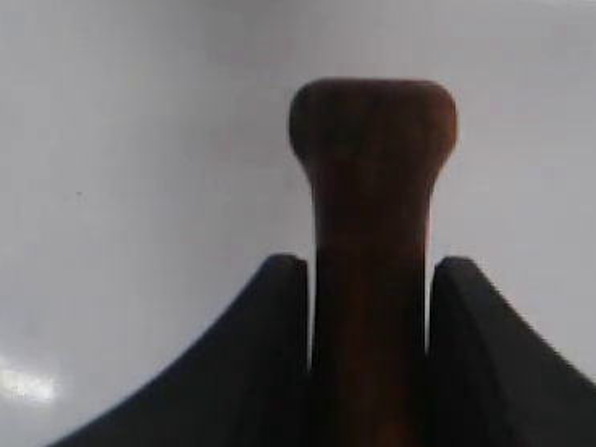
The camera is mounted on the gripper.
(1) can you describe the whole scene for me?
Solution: a dark reddish-brown object with a long body and a wider, flat-topped end stands out against a plain pale grey background. two black gripper fingers come up from the bottom on either side of it. the picture is a bit blurry and dim, with a bright glare spot near the lower left.
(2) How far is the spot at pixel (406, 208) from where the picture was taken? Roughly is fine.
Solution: About 105 mm
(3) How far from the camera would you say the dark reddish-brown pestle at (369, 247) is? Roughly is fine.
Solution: About 105 mm
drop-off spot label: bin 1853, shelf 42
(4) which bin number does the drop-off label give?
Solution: the label gives bin 1853.
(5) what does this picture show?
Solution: it shows a dark reddish-brown, handle-like object between two black gripper fingers, in front of a plain pale grey surface.
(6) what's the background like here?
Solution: it's a plain, smooth, pale grey surface with a bit of glare on it.
